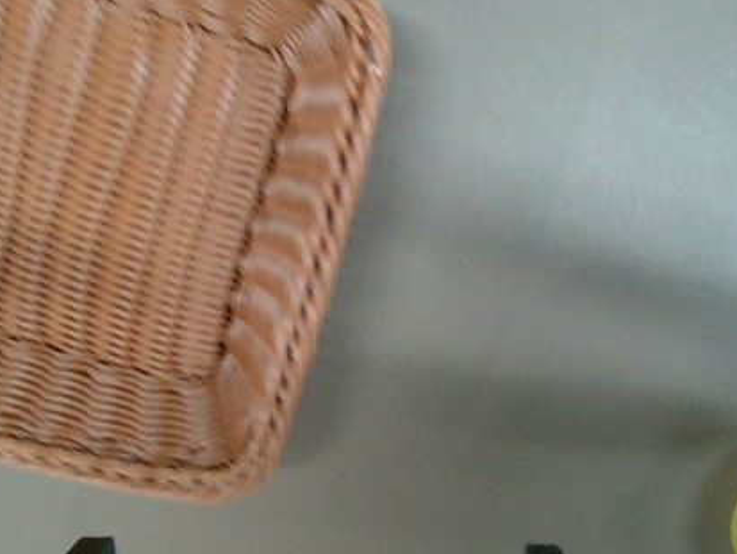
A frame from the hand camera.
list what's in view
A brown wicker basket on a grey surface, two dark gripper tips at the bottom edge, and a bit of something yellow-green at the lower right edge.
Distance between the surface at x=545, y=274 and the surface at x=404, y=383 please
Give it in centimeters. Answer in a sentence.
I get 9.9 cm.
Can you tell how far the basket at pixel x=304, y=240 is from the camera? Give it in centimeters. Answer in a sentence.
Its depth is about 30.6 cm.
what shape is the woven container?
Rectangular with rounded corners.
Straight-line distance, the surface at x=161, y=336 to the basket at pixel x=304, y=240? Give it in centimeters. Tell me briefly.
10.7 cm
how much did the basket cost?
Can't tell from the photo.
